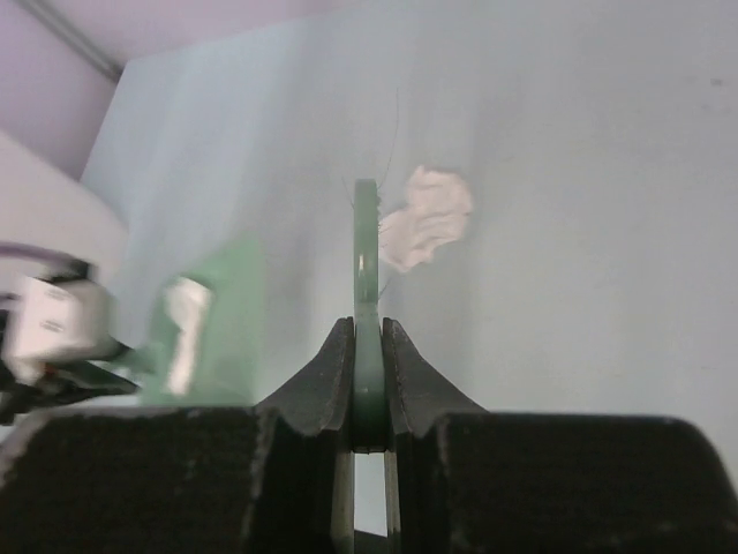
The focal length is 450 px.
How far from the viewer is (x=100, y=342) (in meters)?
0.270

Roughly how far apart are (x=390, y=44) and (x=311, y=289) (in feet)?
1.184

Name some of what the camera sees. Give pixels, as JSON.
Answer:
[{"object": "brush", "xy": [367, 254]}]

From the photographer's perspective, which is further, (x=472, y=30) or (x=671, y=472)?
(x=472, y=30)

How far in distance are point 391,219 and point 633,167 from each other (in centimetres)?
25.2

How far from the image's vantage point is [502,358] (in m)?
0.425

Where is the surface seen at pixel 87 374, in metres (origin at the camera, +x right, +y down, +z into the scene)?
(-0.188, 0.068, 0.298)

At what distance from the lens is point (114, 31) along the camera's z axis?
2.711 feet

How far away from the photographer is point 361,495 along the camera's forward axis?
1.408ft

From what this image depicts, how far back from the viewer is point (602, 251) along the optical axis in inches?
16.61

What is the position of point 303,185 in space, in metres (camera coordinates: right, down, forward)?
(-0.086, -0.116, 0.593)

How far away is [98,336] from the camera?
26.7cm

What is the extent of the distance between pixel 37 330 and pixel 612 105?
53.7 cm

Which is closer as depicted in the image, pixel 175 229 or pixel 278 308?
pixel 278 308

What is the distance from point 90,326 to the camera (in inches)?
10.34

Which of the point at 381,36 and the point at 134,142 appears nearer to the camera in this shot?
the point at 381,36

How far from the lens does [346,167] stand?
575mm

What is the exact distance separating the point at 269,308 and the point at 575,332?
1.107 feet
